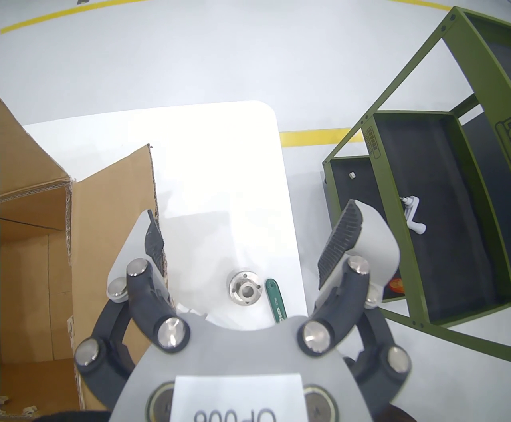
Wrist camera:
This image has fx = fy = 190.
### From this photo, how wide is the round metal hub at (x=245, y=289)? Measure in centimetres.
Roughly 5.5 centimetres

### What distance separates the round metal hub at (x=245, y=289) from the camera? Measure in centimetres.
Roughly 31.6 centimetres

